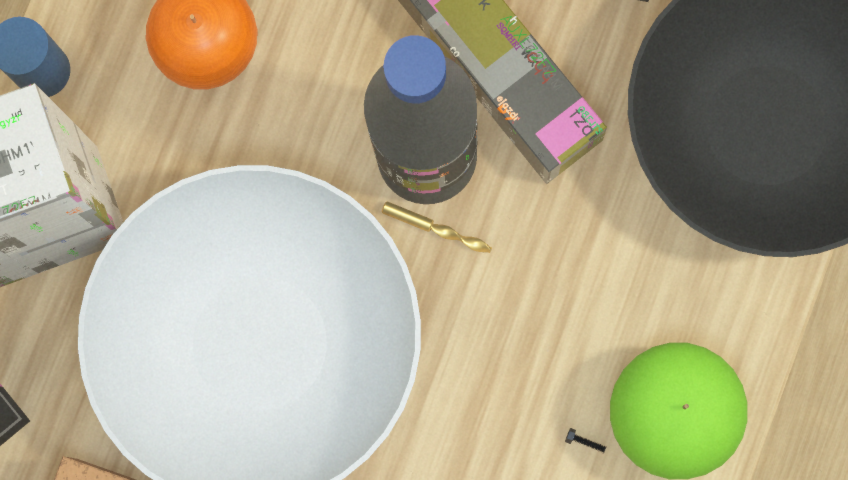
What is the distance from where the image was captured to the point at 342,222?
1150 mm

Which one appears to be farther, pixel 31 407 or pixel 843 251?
pixel 843 251

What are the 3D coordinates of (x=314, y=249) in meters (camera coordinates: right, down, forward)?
(-0.064, 0.006, 1.170)

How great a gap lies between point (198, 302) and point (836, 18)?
0.410m

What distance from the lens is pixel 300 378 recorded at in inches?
46.01

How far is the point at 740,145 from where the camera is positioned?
1.181 meters

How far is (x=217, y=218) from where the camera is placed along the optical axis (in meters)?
1.163

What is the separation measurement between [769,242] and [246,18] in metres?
0.328

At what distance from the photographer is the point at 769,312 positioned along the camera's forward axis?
117.1cm

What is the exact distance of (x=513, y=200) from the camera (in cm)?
118.4

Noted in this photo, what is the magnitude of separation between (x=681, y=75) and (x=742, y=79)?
39 mm

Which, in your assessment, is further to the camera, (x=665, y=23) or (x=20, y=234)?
(x=665, y=23)

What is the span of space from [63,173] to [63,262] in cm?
17.1

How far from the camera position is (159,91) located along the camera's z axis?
1.200 meters

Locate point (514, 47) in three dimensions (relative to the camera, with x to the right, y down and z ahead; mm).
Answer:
(52, -112, 1155)

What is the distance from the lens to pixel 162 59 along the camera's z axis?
3.789 feet
